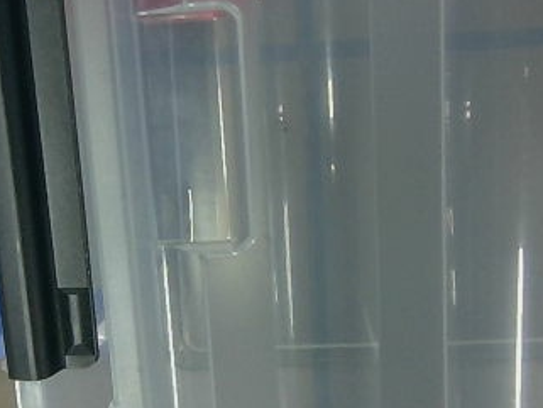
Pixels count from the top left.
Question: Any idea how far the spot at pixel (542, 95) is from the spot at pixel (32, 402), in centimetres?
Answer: Around 30.6 centimetres

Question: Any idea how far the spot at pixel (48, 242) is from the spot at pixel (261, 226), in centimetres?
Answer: Around 19.0 centimetres

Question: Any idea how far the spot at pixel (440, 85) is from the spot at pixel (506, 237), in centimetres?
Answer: Around 9.5 centimetres

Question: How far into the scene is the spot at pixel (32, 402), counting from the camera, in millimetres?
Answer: Around 280 millimetres

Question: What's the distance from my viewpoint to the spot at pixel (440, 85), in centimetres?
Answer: Around 42.9 centimetres

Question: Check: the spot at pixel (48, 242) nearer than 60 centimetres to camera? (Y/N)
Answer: Y

